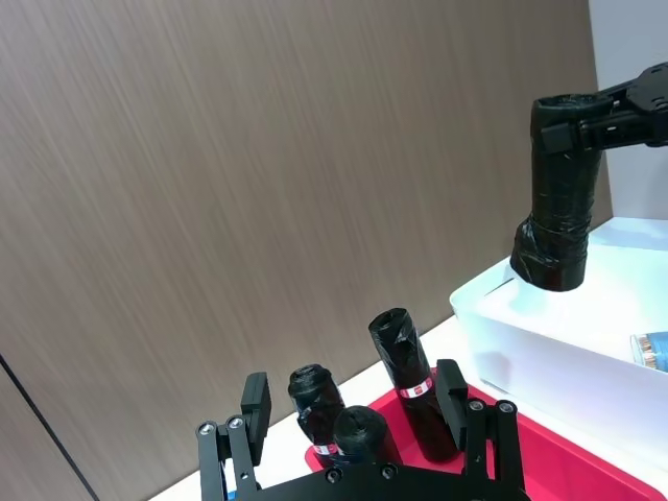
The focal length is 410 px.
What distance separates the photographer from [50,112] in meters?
0.42

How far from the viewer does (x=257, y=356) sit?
21.47 inches

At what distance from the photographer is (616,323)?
52.3 centimetres

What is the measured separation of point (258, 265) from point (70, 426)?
0.904 feet

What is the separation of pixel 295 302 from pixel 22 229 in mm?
319

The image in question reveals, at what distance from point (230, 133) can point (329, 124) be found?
0.434 feet

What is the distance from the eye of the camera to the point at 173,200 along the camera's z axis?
0.48m

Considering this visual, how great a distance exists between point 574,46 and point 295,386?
74.1 centimetres

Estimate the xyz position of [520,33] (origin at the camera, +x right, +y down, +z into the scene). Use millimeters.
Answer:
(298, -342, 658)

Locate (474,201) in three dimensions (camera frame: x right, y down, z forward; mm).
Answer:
(227, -72, 673)

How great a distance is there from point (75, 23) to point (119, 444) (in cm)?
46.7

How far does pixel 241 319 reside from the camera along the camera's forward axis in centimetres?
53.1

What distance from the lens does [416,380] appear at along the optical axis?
15.59 inches

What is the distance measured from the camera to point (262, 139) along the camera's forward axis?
0.52 meters

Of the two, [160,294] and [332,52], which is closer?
[160,294]

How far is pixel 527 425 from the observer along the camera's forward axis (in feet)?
1.17

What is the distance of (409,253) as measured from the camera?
2.078 ft

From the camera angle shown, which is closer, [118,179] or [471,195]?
[118,179]

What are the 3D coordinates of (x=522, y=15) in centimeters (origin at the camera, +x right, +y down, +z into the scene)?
(29.9, -37.0, 65.2)

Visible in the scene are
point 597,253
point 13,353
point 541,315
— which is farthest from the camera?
point 541,315

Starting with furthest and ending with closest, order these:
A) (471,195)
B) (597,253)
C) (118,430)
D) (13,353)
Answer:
(471,195)
(597,253)
(118,430)
(13,353)

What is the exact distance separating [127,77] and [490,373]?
1.766 ft
